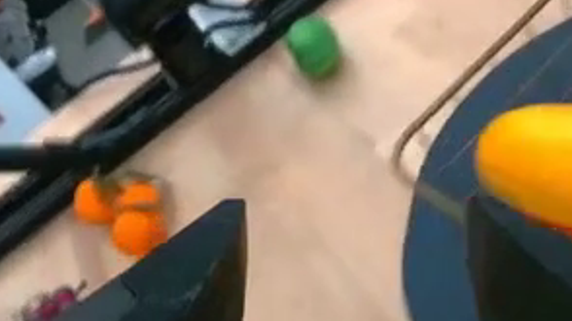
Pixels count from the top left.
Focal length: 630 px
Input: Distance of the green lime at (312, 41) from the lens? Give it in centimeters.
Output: 55.9cm from the camera.
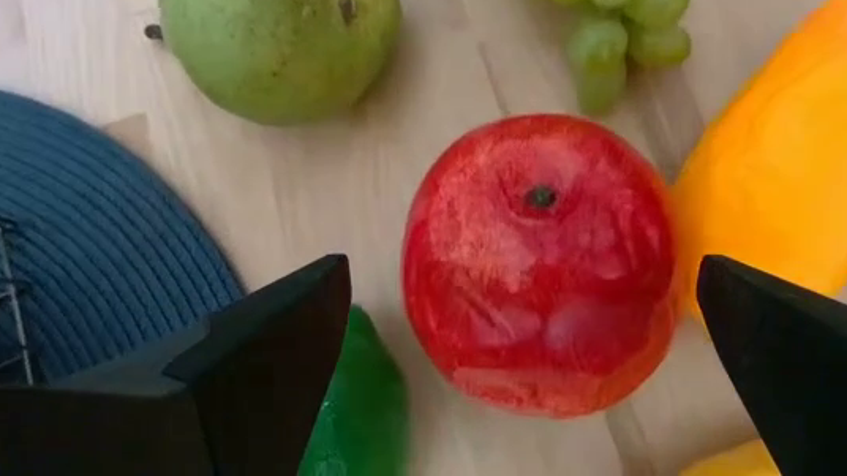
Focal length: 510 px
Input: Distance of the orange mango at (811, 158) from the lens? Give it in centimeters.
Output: 13.3cm from the camera.
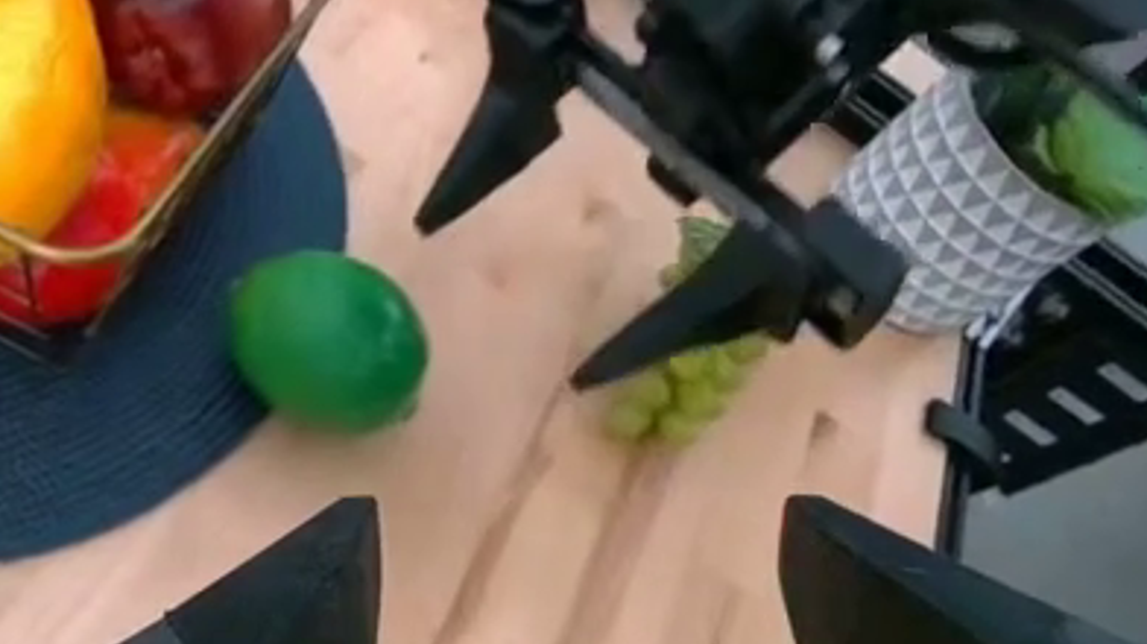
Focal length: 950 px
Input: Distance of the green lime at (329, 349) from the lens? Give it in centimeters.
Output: 35.5cm from the camera.
